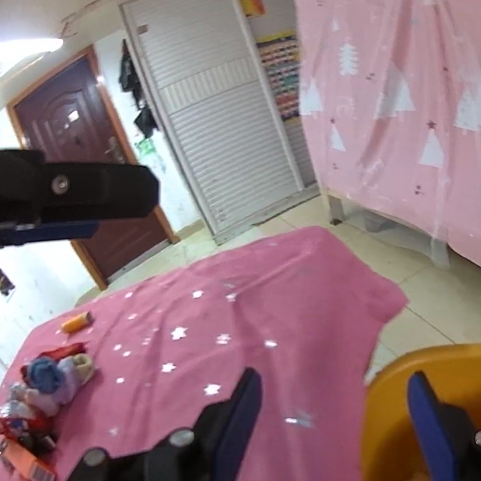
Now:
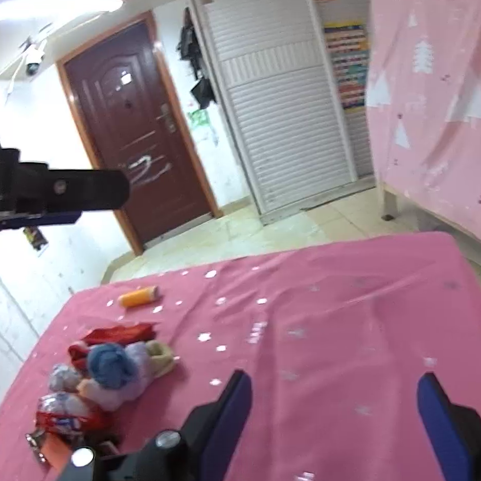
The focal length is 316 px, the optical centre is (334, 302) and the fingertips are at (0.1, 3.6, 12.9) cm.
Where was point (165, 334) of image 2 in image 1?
[92, 349]
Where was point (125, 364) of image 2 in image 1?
[55, 372]
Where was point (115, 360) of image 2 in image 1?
[46, 369]
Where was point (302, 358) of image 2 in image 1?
[178, 353]
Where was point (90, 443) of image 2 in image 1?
[36, 440]
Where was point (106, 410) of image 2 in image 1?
[49, 414]
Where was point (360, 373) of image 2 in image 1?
[214, 360]
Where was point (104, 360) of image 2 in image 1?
[37, 369]
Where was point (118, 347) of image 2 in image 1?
[51, 360]
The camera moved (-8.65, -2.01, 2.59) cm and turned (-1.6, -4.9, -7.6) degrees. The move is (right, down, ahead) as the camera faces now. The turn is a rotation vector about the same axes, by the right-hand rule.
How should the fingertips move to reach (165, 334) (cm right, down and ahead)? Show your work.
In image 1: (92, 349)
Lens distortion: too large to triangulate
Depth by eye ≈ 26.4 cm
Right of the camera ≈ -15.9 cm
Down from the camera ≈ 3.0 cm
Offset = (right, down, depth) - fingertips = (-15.9, 3.0, 26.4) - (0.1, 3.6, 12.9) = (-16.0, -0.6, 13.5) cm
Between the fingers? no
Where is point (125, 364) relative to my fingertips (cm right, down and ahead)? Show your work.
In image 1: (55, 372)
Lens distortion: large, but it mostly cancels out here
Without the rotation = (55, 372) rotated by (1.6, 4.9, 7.6) degrees = (95, 325)
Shift in y = 325 - 364 = -39 px
Pixels from centre = 325 - 302 = 23 px
Depth = (focal length × move down - pixels from centre × move ahead) / shift = (316 × (-2.01) - 23 × 2.59) / (-39) = (-635.16 - 59.57) / (-39) = -694.73 / (-39) = 17.8 cm
Right of the camera ≈ -14.3 cm
Down from the camera ≈ 4.2 cm
Offset = (right, down, depth) - fingertips = (-14.3, 4.2, 17.8) - (0.1, 3.6, 12.9) = (-14.4, 0.6, 4.9) cm
Between the fingers? no
